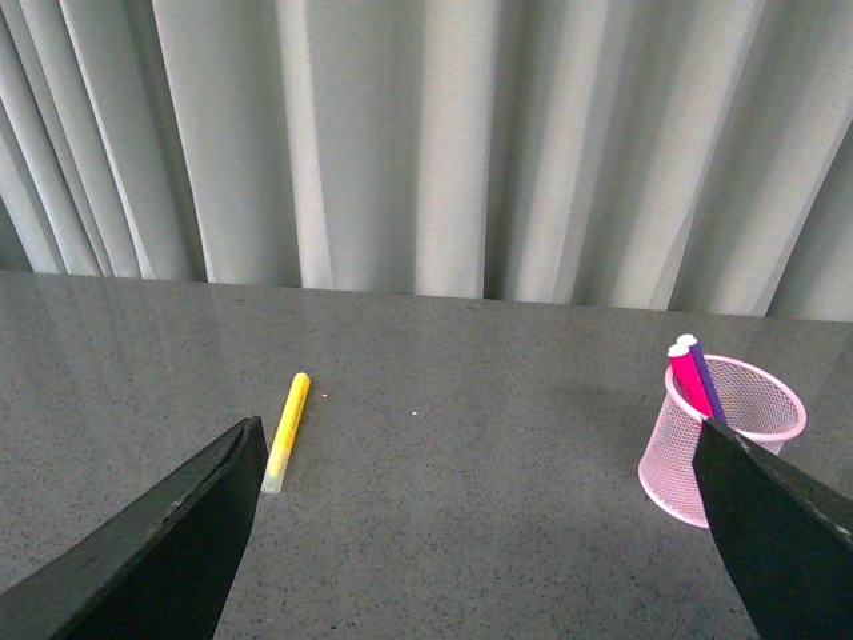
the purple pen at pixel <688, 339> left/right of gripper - right
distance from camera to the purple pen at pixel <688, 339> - 38 cm
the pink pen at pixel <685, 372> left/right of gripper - right
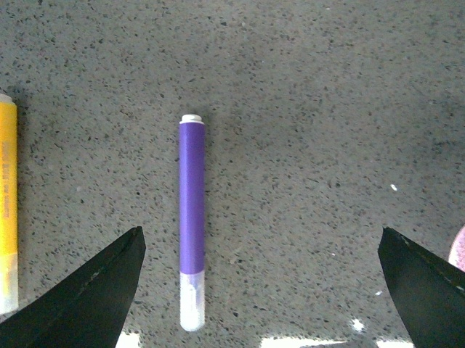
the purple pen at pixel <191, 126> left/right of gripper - left
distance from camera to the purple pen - 17 cm
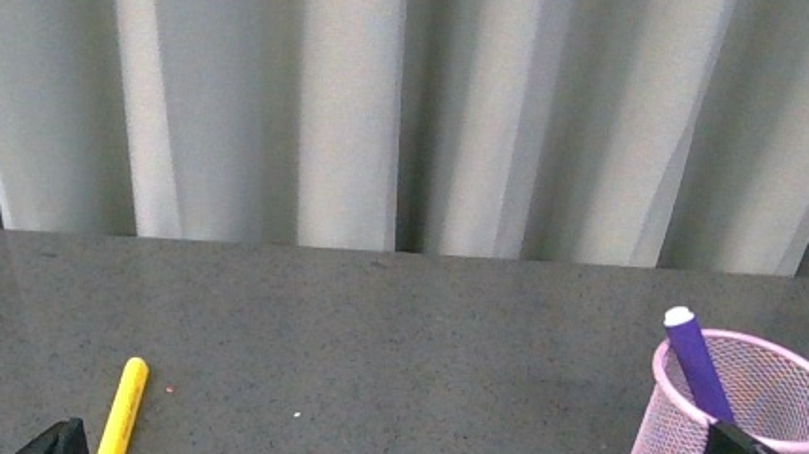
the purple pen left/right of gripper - right
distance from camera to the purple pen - 37 cm
